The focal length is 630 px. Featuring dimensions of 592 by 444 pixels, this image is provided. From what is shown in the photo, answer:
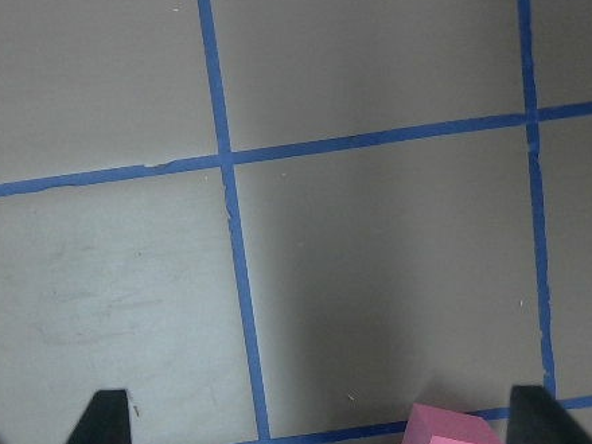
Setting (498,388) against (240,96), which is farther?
(498,388)

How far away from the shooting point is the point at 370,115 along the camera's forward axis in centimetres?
49.1

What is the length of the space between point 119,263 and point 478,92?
0.310 metres

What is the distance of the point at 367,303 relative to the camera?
50.6cm

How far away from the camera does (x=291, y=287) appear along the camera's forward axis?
50.2cm

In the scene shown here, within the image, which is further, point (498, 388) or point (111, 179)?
point (498, 388)

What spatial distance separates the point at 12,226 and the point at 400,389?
33.7 centimetres

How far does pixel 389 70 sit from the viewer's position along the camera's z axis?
0.488m

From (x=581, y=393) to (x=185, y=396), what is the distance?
32.8 cm

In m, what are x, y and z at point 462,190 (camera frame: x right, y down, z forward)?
(0.130, -0.025, 0.500)

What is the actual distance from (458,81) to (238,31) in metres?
0.172

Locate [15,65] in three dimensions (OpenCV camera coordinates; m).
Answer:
(-0.213, -0.119, 0.474)

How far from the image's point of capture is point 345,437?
0.518 m

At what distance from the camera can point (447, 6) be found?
1.592ft

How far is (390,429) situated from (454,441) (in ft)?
0.243

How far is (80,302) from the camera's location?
0.496m

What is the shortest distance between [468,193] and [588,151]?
9.8 cm

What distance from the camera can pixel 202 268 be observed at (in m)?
0.497

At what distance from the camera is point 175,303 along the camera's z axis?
0.499 m

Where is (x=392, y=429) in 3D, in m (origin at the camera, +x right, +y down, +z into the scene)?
(0.080, 0.172, 0.519)

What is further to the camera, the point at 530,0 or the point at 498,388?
the point at 498,388
